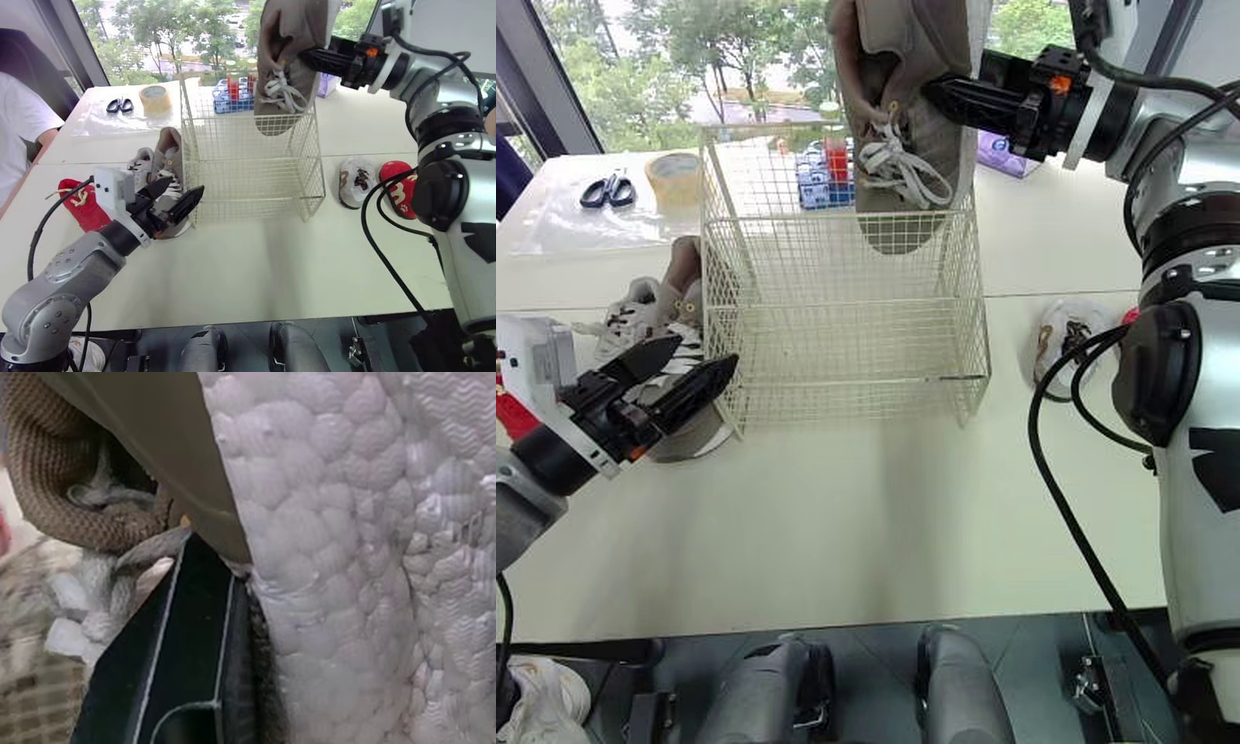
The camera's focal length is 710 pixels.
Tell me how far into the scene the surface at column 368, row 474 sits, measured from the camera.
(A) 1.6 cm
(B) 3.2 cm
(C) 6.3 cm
C
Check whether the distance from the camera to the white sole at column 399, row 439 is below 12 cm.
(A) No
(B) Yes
B
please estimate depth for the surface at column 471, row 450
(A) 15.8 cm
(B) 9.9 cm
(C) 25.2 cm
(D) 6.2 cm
D
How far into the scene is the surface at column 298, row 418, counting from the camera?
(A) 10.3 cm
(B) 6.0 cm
B
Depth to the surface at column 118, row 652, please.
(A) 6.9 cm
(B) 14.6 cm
A
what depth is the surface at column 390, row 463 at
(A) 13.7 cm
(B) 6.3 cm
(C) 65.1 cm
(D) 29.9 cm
B
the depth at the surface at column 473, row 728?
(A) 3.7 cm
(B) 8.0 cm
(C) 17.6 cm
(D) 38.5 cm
B
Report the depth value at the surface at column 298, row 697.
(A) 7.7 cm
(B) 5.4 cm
A
